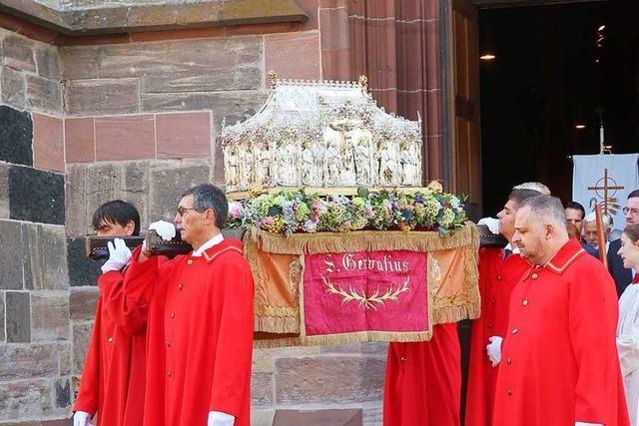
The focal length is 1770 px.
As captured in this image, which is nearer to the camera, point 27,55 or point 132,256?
point 132,256

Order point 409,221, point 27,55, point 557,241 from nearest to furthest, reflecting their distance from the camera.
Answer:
1. point 557,241
2. point 409,221
3. point 27,55

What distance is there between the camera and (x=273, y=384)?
39.1 feet

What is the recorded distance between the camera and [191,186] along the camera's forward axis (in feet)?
40.5

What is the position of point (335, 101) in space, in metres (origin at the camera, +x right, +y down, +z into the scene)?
(0.09, -0.62, 9.79)

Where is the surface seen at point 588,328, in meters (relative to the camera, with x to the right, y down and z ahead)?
(1.12, 0.48, 7.33)

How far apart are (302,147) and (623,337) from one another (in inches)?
76.8

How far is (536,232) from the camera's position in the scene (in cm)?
771

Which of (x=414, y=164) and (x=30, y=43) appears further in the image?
(x=30, y=43)

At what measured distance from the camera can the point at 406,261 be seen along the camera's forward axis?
9511 millimetres

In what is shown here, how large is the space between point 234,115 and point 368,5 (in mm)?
1213

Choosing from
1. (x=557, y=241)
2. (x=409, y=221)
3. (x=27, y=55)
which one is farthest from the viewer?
(x=27, y=55)

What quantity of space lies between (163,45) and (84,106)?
2.41ft

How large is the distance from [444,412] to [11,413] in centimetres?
294

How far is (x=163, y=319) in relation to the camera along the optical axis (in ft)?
29.6

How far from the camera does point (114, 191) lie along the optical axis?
41.1 ft

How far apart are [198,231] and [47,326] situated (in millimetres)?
3968

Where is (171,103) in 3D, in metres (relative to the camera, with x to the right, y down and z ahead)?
(-1.04, -0.77, 12.45)

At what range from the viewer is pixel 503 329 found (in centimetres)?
1041

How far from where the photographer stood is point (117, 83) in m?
12.6

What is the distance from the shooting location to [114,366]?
30.8ft

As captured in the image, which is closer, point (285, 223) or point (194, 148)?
point (285, 223)
